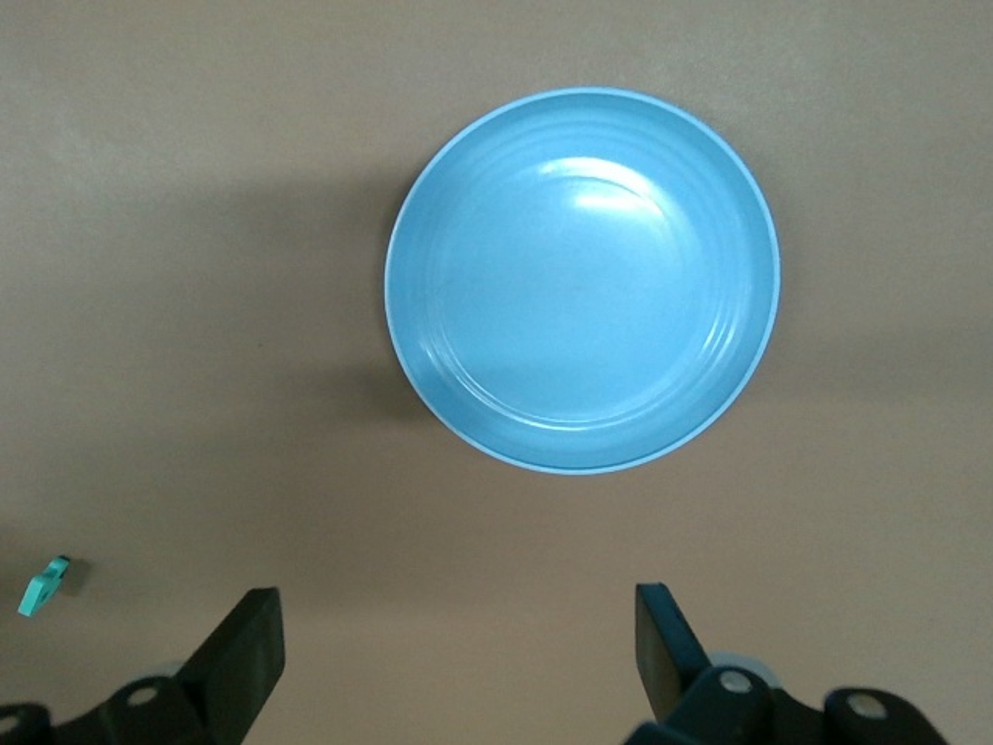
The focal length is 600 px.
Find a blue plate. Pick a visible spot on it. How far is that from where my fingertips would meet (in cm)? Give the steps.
Where the fingertips would meet: at (460, 593), depth ≈ 16.4 cm
Blue plate: at (584, 256), depth ≈ 31.4 cm
Forward = object depth − fingertip depth = 31.4 − 16.4 = 15.0 cm
Right of the fingertips ≈ 5.5 cm
Down from the fingertips ≈ -12.2 cm
Straight-line distance = √(forward² + right² + down²) = √(15.0² + 5.5² + (-12.2)²) = 20.1 cm
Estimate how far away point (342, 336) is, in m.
0.340
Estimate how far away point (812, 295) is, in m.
0.319
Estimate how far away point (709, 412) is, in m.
0.320
